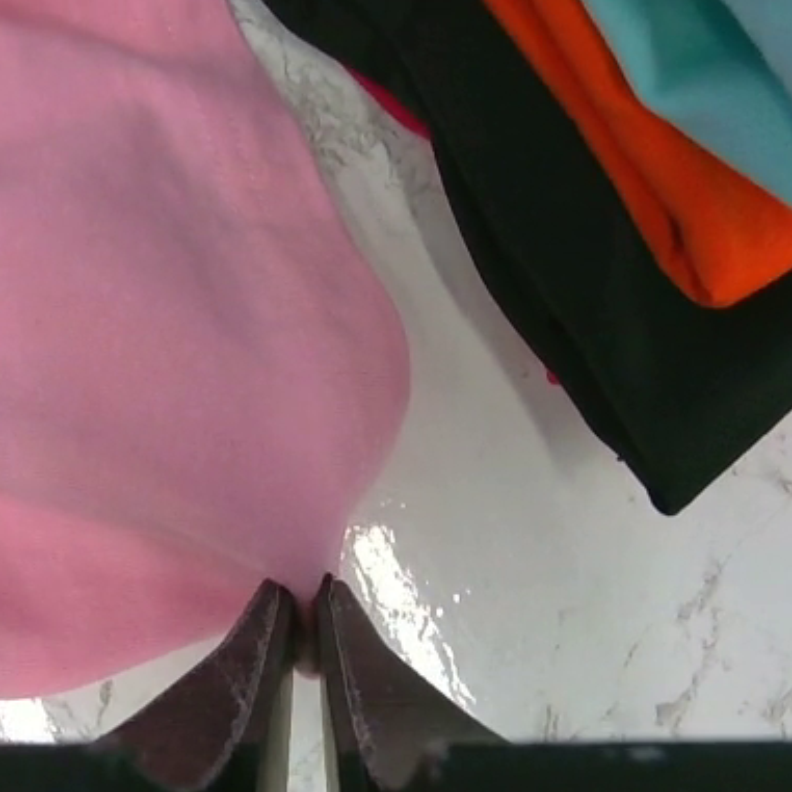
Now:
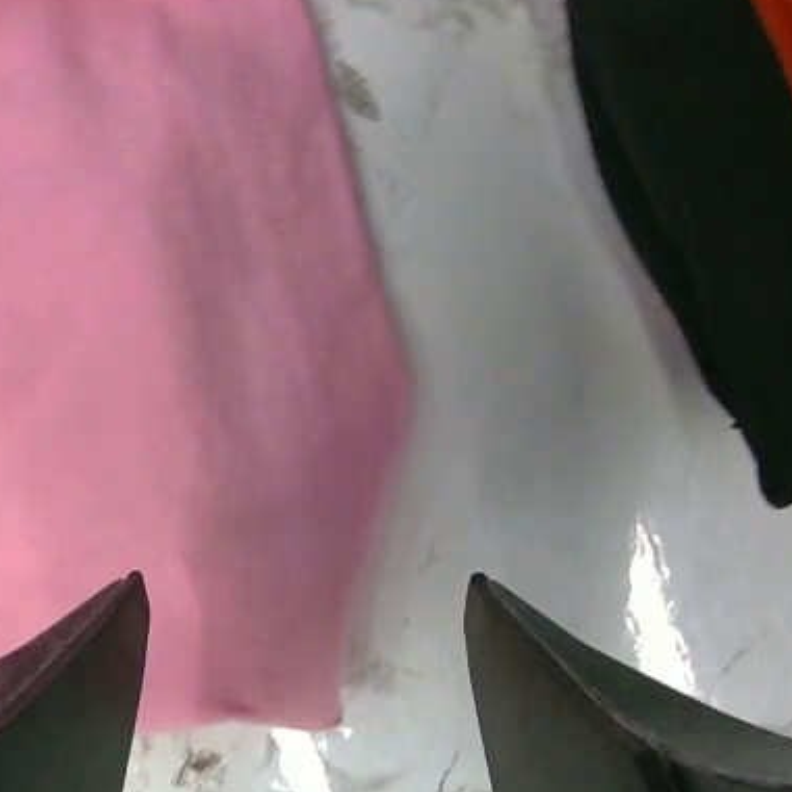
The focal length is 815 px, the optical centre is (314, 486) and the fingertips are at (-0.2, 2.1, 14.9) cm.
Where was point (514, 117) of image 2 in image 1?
[388, 231]
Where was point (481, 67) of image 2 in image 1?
[355, 193]
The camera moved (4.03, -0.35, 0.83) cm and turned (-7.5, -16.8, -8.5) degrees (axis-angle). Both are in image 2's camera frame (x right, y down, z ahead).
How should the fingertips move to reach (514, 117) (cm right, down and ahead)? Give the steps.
Same point in image 1: (388, 231)
Lens distortion: small
With the camera's turn undone = (388, 231) rotated by (7.5, 16.8, 8.5) degrees = (706, 116)
Parallax in x = 706 - 514 = 192 px
Pixels from centre = 706 - 314 = 392 px
Depth = (focal length * move right - pixels from centre * move ahead) / parallax = (815 * 4.03 - 392 * 0.83) / 192 = (3284.45 - 325.36) / 192 = 2959.09 / 192 = 15.4 cm
Right of the camera = (x - centre x) * depth / focal length = (514 - 314) * 15.4 / 815 = 3.8 cm
Down from the camera = (y - centre y) * depth / focal length = (117 - 486) * 15.4 / 815 = -7.0 cm
From the fingertips = (right, down, depth) - fingertips = (3.8, -7.0, 15.4) - (-0.2, 2.1, 14.9) = (4.0, -9.1, 0.5) cm
If I closed now, would that point be between the fingertips? no
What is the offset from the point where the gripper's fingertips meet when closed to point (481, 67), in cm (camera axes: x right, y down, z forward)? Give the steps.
Same point in image 1: (355, 193)
Lens distortion: small
With the camera's turn undone = (355, 193) rotated by (7.5, 16.8, 8.5) degrees = (674, 69)
Parallax in x = 674 - 481 = 193 px
Pixels from centre = 674 - 314 = 360 px
Depth = (focal length * move right - pixels from centre * move ahead) / parallax = (815 * 4.03 - 360 * 0.83) / 193 = (3284.45 - 298.8) / 193 = 2985.65 / 193 = 15.5 cm
Right of the camera = (x - centre x) * depth / focal length = (481 - 314) * 15.5 / 815 = 3.2 cm
Down from the camera = (y - centre y) * depth / focal length = (67 - 486) * 15.5 / 815 = -8.0 cm
From the fingertips = (right, down, depth) - fingertips = (3.2, -8.0, 15.5) - (-0.2, 2.1, 14.9) = (3.4, -10.1, 0.6) cm
If I closed now, would that point be between the fingertips? no
